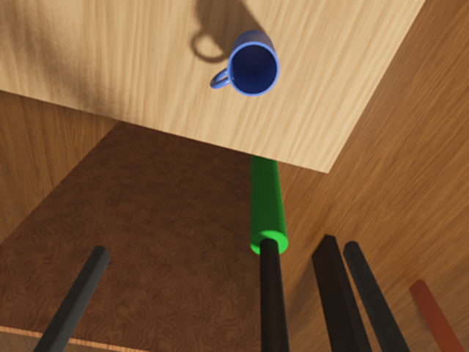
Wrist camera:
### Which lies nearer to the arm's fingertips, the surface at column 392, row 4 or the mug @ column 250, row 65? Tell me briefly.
closer: the mug @ column 250, row 65

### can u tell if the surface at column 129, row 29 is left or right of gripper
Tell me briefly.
Left.

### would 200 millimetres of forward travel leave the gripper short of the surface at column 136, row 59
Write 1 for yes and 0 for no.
1

